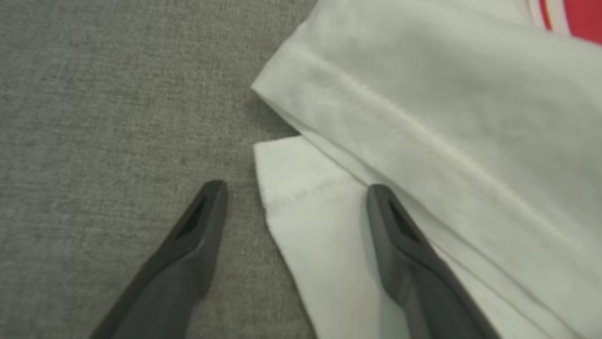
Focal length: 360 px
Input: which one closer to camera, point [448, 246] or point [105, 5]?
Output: point [448, 246]
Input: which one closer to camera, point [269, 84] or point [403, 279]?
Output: point [403, 279]
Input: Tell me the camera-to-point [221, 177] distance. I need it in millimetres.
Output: 94
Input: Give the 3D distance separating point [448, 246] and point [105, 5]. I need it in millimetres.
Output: 129
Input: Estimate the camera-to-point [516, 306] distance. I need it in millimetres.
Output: 87
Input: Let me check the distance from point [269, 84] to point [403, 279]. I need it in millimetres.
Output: 61
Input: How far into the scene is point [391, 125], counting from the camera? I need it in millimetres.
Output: 95
